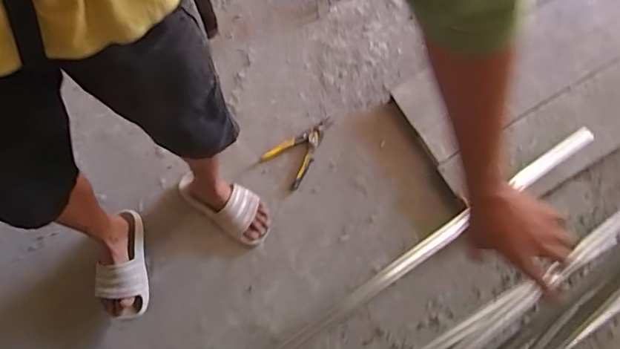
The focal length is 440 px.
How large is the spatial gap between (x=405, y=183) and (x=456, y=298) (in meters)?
0.32

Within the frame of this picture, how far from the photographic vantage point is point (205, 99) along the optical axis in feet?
2.17

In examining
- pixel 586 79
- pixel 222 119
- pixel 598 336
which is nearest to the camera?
pixel 222 119

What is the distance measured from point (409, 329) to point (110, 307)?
73.3cm

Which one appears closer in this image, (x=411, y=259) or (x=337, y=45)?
(x=411, y=259)

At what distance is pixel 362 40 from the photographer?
1.33 metres

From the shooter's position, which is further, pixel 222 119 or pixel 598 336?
pixel 598 336

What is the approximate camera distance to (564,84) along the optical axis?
1279 mm

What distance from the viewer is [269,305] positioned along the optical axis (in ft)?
3.63

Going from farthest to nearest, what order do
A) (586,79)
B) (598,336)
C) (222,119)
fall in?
1. (586,79)
2. (598,336)
3. (222,119)

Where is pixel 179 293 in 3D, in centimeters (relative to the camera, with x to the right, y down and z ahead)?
(-33.8, 30.9, 113.3)

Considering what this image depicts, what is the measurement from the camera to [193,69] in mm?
590

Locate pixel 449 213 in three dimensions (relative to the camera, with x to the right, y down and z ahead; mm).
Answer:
(361, 101, 1133)

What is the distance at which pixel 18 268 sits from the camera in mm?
1170

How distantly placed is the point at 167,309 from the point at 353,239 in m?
0.51

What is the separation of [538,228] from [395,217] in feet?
2.27

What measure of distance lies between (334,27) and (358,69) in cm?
16.5

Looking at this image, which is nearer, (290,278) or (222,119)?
(222,119)

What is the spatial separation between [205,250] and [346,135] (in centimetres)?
50.5

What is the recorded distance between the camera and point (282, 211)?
119.0 cm

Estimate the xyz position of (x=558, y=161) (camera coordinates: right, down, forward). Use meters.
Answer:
(0.640, -0.033, 1.124)

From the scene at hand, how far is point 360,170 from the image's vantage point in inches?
48.20

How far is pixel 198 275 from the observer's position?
1.15 m
